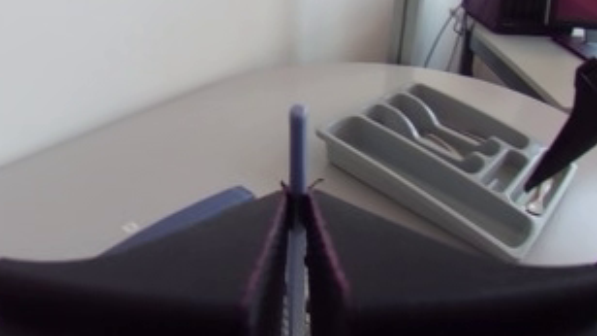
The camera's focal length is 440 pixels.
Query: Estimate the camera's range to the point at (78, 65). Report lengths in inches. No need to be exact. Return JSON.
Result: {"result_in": 27}
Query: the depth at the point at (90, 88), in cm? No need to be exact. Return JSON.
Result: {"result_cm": 72}
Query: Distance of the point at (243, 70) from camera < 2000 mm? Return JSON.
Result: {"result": true}
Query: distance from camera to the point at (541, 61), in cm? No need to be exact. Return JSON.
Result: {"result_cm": 112}
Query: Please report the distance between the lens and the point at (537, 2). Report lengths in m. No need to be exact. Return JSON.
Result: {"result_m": 1.23}
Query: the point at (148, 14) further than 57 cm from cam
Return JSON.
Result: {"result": true}
